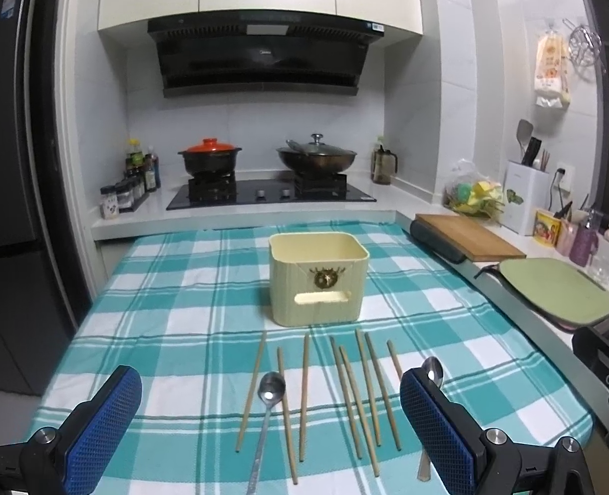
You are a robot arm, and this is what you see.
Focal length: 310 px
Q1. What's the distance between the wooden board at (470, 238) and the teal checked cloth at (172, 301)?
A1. 75.4 cm

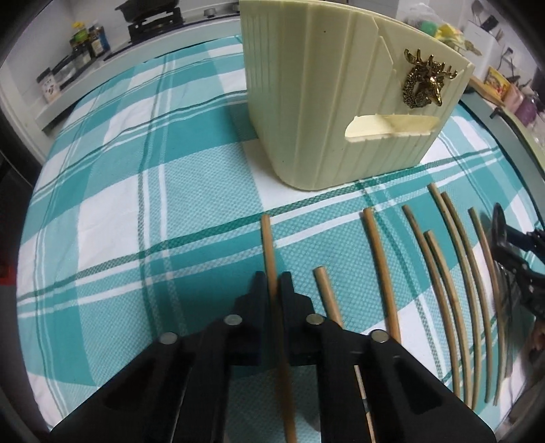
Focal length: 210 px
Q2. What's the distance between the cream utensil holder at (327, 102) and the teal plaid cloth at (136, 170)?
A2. 17.5 cm

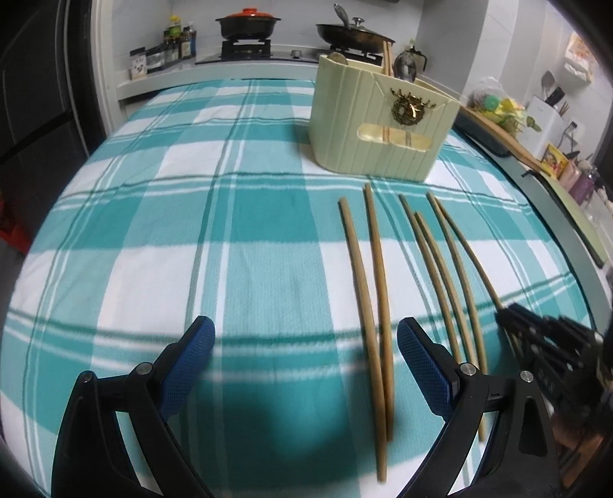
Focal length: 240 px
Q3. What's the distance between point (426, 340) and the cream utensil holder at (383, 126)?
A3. 21.5 cm

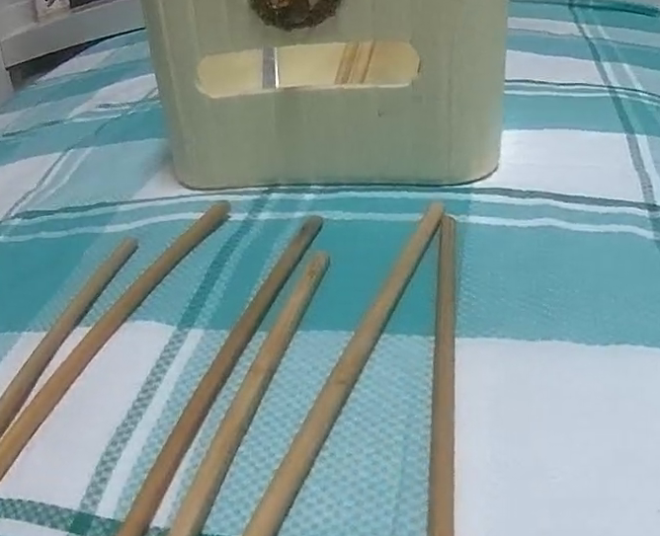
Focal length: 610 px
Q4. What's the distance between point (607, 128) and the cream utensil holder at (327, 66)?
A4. 16.5 cm

